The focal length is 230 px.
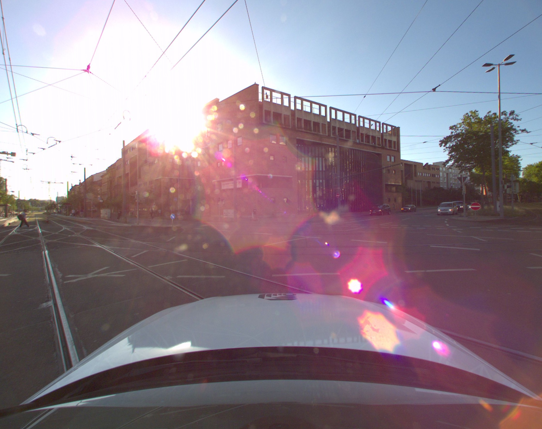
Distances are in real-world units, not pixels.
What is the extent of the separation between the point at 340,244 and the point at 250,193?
91.3 ft

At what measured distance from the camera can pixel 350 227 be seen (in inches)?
622

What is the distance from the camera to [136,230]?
57.8ft

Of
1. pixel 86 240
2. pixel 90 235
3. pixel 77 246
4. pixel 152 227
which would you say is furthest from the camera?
pixel 152 227

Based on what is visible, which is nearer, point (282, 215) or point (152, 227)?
point (152, 227)

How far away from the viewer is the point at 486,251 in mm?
7104

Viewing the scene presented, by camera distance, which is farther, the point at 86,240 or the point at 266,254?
the point at 86,240

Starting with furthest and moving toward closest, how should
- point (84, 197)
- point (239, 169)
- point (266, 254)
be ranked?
point (84, 197) → point (239, 169) → point (266, 254)

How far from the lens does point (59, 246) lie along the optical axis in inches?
405

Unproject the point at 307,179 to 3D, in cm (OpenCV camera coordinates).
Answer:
(628, -594, 3959)

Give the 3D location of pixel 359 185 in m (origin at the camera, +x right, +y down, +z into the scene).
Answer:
(16.36, -5.34, 42.51)

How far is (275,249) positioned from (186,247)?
366cm

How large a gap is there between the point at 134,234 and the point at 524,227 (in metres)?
22.7

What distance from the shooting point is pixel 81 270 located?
20.1ft

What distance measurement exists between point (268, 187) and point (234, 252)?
1119 inches

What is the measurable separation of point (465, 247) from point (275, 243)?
6.64 metres

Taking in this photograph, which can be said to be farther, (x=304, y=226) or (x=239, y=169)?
(x=239, y=169)

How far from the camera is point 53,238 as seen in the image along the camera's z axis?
13623mm

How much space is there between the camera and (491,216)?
70.0ft

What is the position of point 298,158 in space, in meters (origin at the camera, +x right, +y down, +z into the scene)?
(4.68, -9.40, 39.41)

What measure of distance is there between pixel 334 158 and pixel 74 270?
39.2 m

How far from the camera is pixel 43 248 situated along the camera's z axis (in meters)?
10.2

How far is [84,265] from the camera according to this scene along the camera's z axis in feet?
21.7
